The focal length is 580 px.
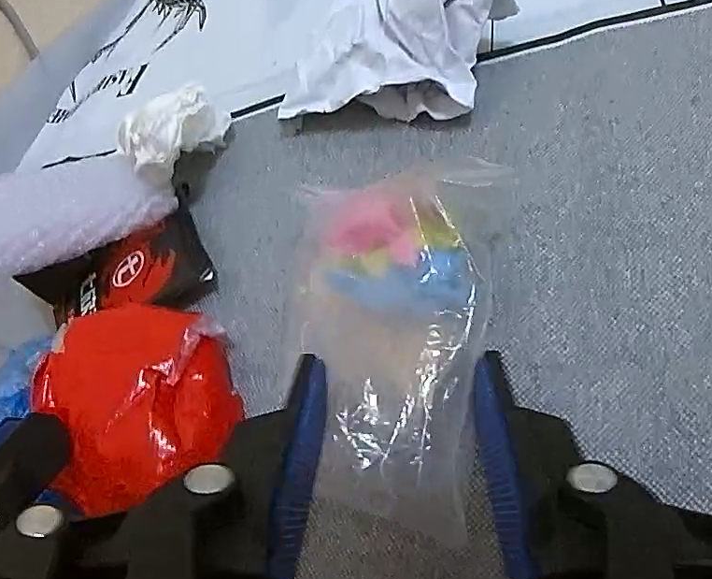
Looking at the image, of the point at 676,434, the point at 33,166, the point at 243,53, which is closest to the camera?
the point at 676,434

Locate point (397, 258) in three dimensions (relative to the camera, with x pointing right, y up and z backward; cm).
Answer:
(1.1, 0.8, -14.9)

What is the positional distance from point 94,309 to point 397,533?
5.96 inches

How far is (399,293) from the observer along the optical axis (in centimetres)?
14.6

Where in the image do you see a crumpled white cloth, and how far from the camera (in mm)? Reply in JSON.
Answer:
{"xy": [401, 38], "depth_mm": 189}

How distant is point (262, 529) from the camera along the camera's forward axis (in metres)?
0.08

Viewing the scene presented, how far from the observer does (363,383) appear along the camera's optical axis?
0.14 meters

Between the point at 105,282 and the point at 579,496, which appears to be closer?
the point at 579,496

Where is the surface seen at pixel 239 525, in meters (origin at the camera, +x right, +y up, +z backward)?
(-0.017, -0.034, -0.077)

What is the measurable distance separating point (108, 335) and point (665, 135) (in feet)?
0.57

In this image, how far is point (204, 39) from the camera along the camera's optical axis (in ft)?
1.04

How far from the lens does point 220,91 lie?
271mm

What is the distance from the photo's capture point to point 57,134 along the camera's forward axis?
36.5 cm

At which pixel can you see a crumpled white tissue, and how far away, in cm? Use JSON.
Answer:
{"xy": [172, 123], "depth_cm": 21.4}

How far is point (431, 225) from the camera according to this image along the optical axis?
153 millimetres

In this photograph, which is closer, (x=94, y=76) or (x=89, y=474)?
(x=89, y=474)

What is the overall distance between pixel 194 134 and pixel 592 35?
0.16 meters

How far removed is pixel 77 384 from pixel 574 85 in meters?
0.18

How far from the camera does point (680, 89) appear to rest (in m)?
0.14
